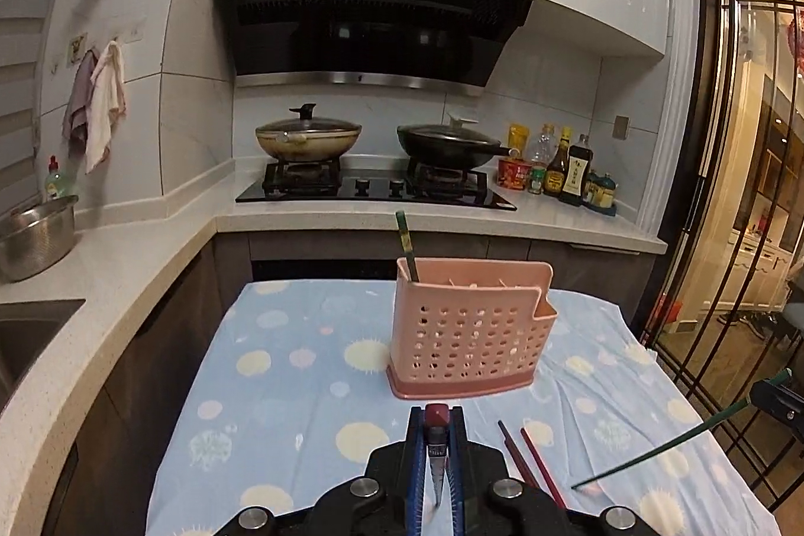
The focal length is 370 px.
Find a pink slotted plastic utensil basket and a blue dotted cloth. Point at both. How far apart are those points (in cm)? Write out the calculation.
Pink slotted plastic utensil basket: pixel (472, 326), depth ≈ 36.7 cm
Blue dotted cloth: pixel (289, 406), depth ≈ 36.2 cm
Offset in the image plane ≈ 21.4 cm
Depth offset = 36.7 − 36.2 = 0.5 cm
Straight-line distance = √(offset in the image plane² + depth offset²) = √(21.4² + 0.5²) = 21.4 cm
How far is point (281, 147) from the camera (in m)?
0.82
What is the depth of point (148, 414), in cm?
42.0
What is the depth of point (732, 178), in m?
1.54
